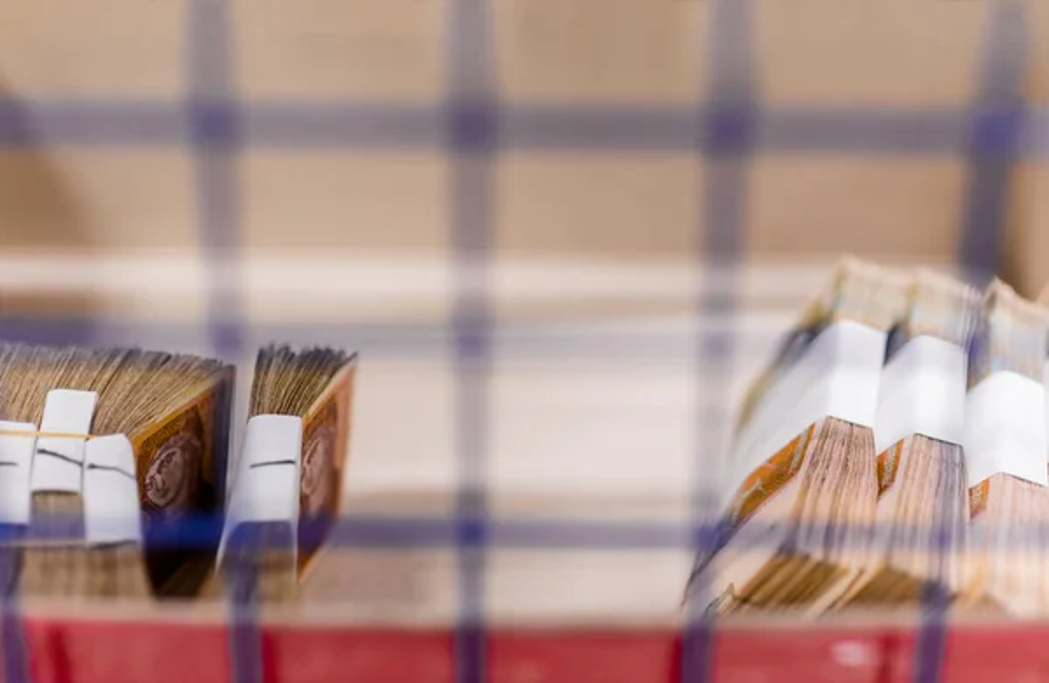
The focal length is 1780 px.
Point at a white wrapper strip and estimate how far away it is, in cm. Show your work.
Position in the image: (815, 393)
Edge pixels: (729, 469), (883, 332)
Size in pixels = √((883 - 729)² + (469 - 332)²) = 206 px
True size ≈ 7.9 cm
Distance = focal length × true size / size in pixels = 1780 × 7.9 / 206 = 68.3 cm
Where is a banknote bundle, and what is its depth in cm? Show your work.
Position in the image: (806, 456)
Edge pixels: (757, 607), (869, 264)
Size in pixels = √((869 - 757)² + (607 - 264)²) = 361 px
True size ≈ 12.7 cm
Distance = focal length × true size / size in pixels = 1780 × 12.7 / 361 = 62.6 cm
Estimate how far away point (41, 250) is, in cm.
78.6
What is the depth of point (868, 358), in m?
0.681
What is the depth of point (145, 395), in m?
0.606
